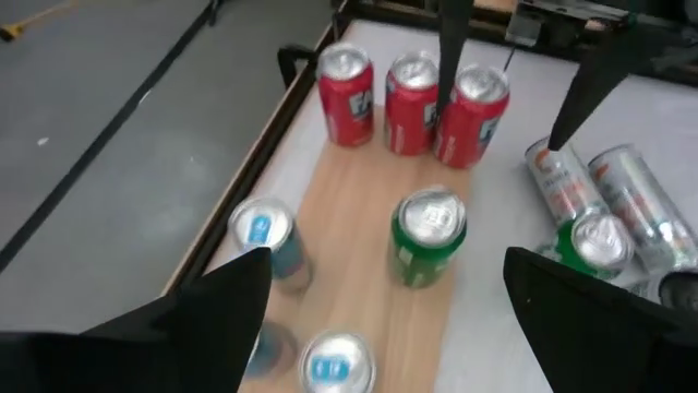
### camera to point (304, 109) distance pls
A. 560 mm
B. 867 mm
A

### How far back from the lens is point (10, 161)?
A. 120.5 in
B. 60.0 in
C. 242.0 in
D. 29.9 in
B

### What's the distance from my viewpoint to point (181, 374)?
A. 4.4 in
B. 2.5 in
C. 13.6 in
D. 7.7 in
B

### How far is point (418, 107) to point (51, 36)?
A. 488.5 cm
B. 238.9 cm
B

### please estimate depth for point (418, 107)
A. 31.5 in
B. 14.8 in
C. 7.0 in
B

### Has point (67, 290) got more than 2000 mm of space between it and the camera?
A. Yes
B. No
B

